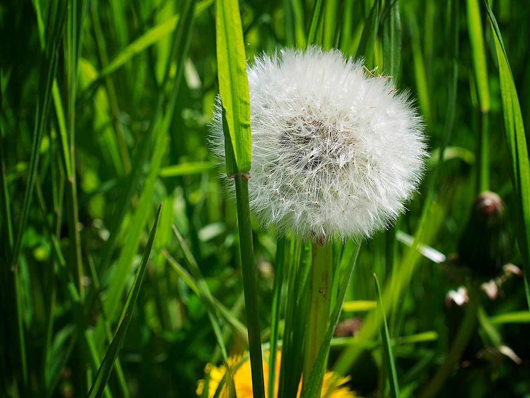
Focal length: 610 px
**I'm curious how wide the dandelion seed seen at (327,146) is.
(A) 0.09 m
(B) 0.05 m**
B

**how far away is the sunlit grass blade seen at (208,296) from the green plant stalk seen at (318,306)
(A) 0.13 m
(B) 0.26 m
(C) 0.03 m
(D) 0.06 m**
C

